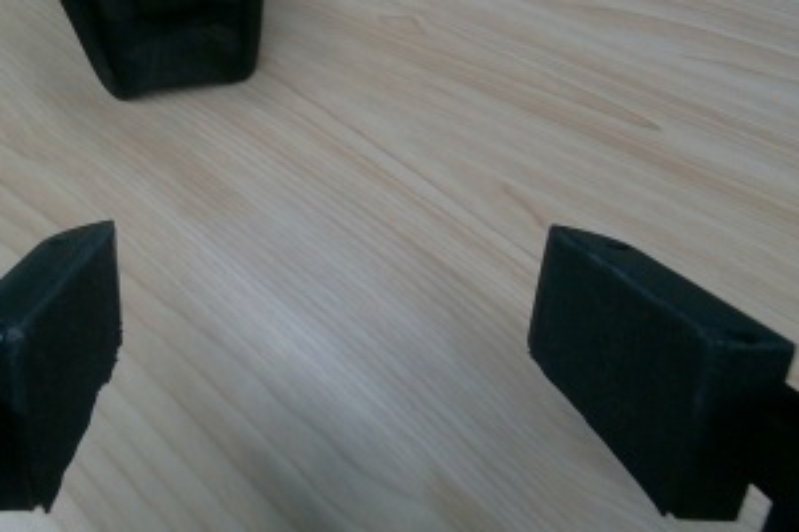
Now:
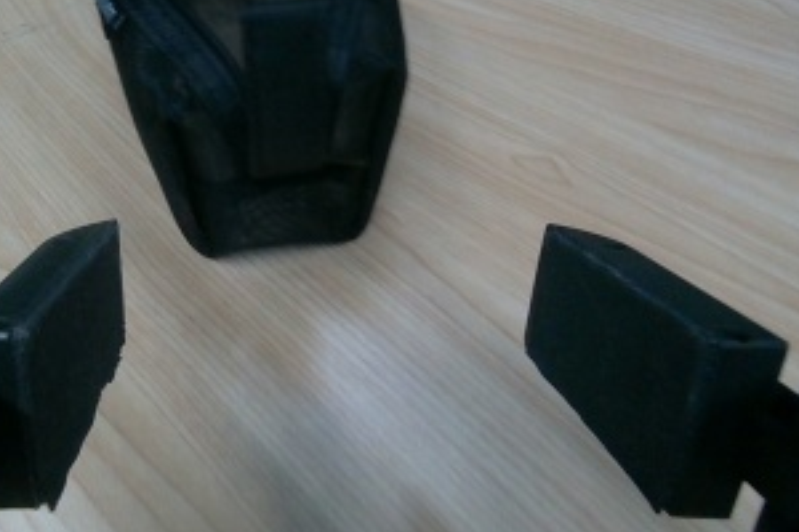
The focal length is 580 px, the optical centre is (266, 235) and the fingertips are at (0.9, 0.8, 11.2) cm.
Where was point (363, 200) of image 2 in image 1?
[246, 43]
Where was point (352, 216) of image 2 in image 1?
[239, 57]
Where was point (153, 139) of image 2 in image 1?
out of view
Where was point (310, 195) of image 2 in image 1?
[199, 37]
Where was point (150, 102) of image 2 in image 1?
out of view
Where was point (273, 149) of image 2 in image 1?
out of view
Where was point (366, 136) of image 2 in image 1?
out of view
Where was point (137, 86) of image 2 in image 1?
out of view
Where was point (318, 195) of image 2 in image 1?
[206, 37]
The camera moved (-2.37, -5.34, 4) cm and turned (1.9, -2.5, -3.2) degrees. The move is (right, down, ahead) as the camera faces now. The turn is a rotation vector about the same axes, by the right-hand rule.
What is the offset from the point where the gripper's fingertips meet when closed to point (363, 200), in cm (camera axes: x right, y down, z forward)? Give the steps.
Match in image 1: (246, 43)
Lens distortion: small
Without the rotation = (246, 43) rotated by (-1.9, 2.5, 3.2) degrees = (281, 64)
Parallax in y = 64 - 200 = -136 px
Pixels from centre = 64 - 235 = -171 px
Depth = (focal length · move down - pixels from centre · move ahead) / parallax = (580 · (-5.34) - (-171) · 4) / (-136) = (-3097.2 - (-684)) / (-136) = -2413.2 / (-136) = 17.7 cm
Right of the camera = (x - centre x) · depth / focal length = (363 - 266) · 17.7 / 580 = 3.0 cm
Down from the camera = (y - centre y) · depth / focal length = (200 - 235) · 17.7 / 580 = -1.1 cm
Offset = (right, down, depth) - fingertips = (3.0, -1.1, 17.7) - (0.9, 0.8, 11.2) = (2.1, -1.9, 6.5) cm
Between the fingers? no
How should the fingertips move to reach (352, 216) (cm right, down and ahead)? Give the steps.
Match in image 1: (239, 57)
Lens distortion: small
Without the rotation = (239, 57) rotated by (-1.9, 2.5, 3.2) degrees = (274, 77)
Parallax in y = 77 - 216 = -139 px
Pixels from centre = 77 - 235 = -158 px
Depth = (focal length · move down - pixels from centre · move ahead) / parallax = (580 · (-5.34) - (-158) · 4) / (-139) = (-3097.2 - (-632)) / (-139) = -2465.2 / (-139) = 17.7 cm
Right of the camera = (x - centre x) · depth / focal length = (352 - 266) · 17.7 / 580 = 2.6 cm
Down from the camera = (y - centre y) · depth / focal length = (216 - 235) · 17.7 / 580 = -0.6 cm
Offset = (right, down, depth) - fingertips = (2.6, -0.6, 17.7) - (0.9, 0.8, 11.2) = (1.7, -1.4, 6.5) cm
Between the fingers? no
